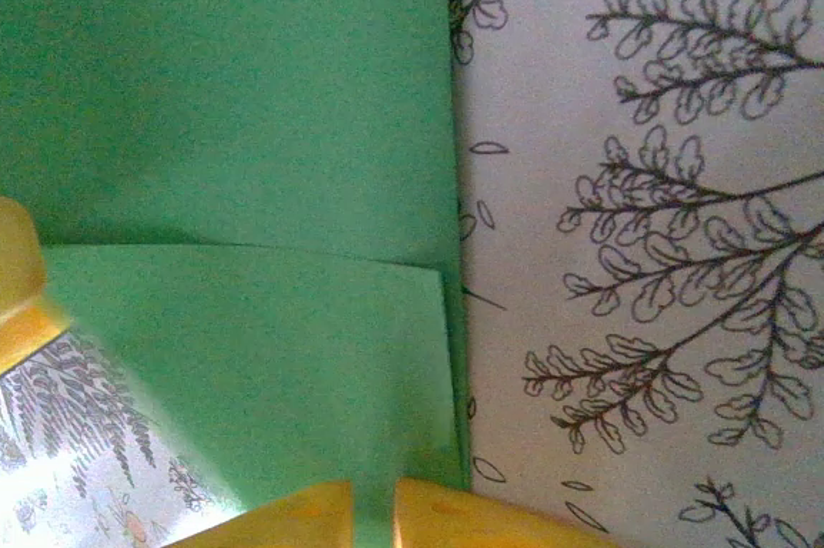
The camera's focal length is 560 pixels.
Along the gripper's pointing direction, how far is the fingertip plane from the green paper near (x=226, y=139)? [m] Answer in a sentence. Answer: Along the tool axis, the green paper near (x=226, y=139) sits beyond the tool tip by 0.026 meters.
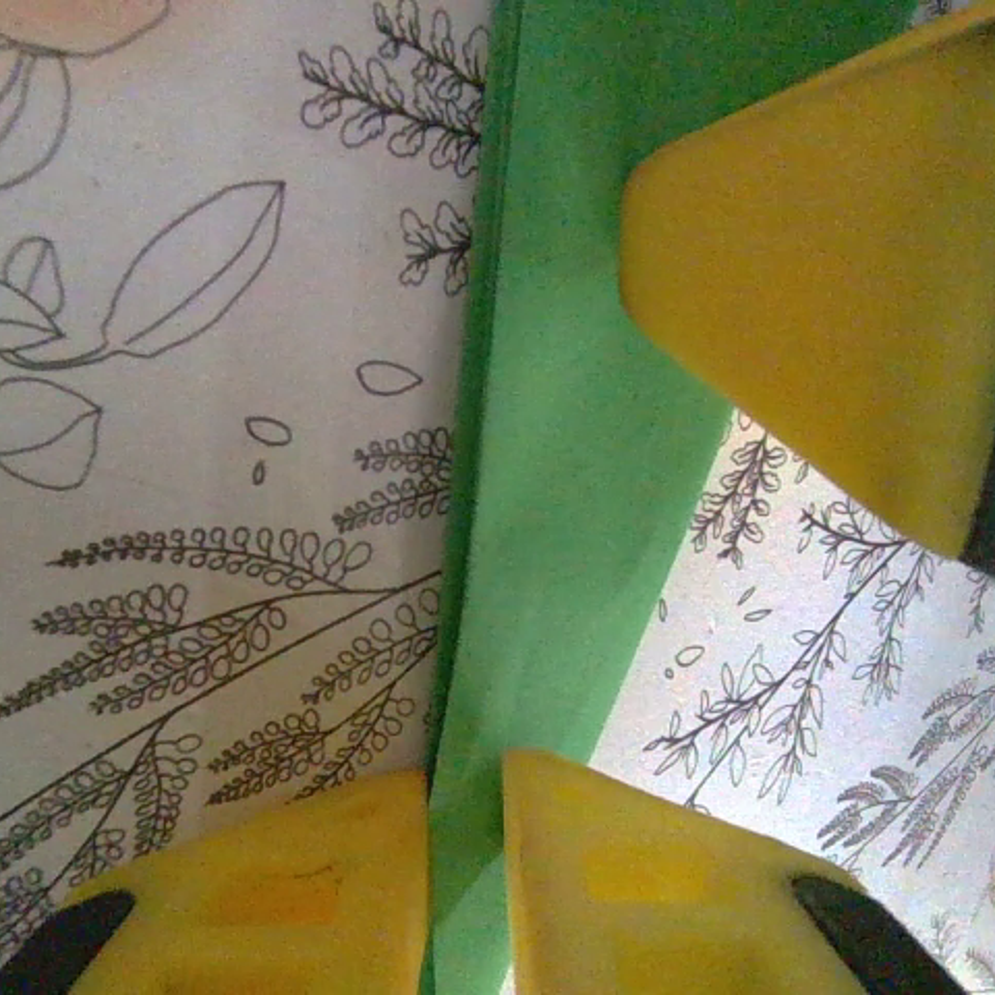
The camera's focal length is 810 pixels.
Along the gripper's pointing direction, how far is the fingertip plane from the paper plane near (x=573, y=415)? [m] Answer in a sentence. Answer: Along the tool axis, the paper plane near (x=573, y=415) sits beyond the tool tip by 0.016 meters.
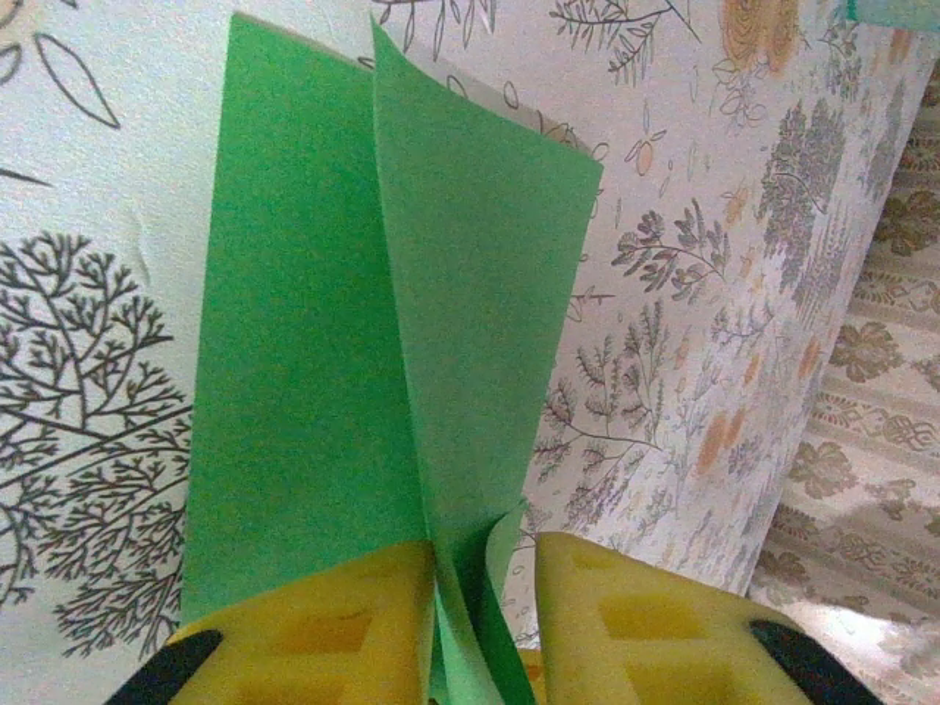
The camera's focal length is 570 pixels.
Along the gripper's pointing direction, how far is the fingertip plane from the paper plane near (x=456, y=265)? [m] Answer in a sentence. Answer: Along the tool axis, the paper plane near (x=456, y=265) sits beyond the tool tip by 0.043 meters.
